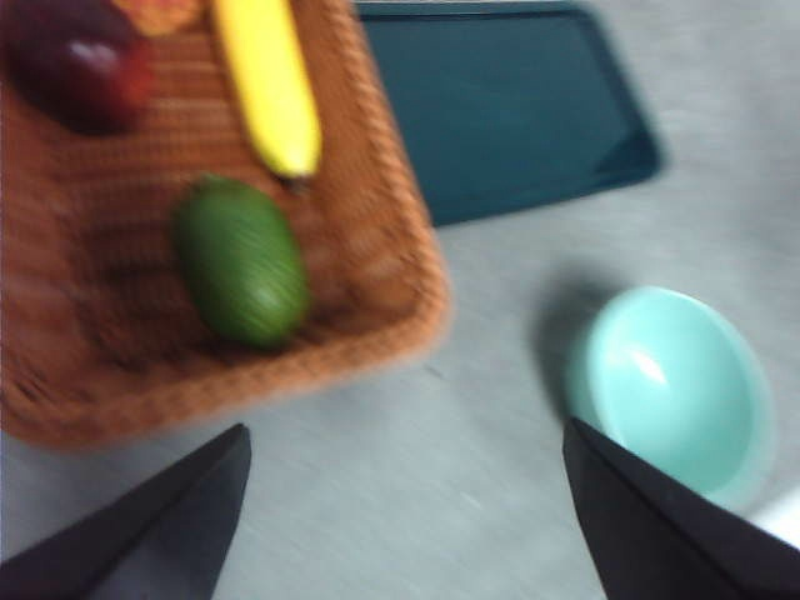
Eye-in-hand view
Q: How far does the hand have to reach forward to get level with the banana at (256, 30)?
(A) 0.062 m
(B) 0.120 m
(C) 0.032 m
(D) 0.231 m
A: (D) 0.231 m
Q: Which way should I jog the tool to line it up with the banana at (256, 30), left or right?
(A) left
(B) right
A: (A) left
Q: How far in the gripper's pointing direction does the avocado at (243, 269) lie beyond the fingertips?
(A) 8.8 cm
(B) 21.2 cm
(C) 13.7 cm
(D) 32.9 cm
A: (C) 13.7 cm
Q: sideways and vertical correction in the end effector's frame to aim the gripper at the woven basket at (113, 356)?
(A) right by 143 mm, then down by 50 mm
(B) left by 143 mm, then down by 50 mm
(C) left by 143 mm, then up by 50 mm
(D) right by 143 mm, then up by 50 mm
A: (B) left by 143 mm, then down by 50 mm
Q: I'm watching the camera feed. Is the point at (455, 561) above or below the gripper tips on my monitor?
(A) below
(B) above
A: (A) below
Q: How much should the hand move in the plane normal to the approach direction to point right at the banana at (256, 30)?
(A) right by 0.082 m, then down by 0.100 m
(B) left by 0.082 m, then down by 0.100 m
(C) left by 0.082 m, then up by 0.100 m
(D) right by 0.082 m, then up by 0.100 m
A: (C) left by 0.082 m, then up by 0.100 m
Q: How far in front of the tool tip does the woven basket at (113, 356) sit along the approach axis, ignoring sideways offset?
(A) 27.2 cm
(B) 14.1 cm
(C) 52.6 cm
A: (B) 14.1 cm
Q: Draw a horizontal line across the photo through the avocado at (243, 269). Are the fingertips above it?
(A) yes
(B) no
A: (B) no
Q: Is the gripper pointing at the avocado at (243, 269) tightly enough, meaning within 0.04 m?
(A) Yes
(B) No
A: (B) No
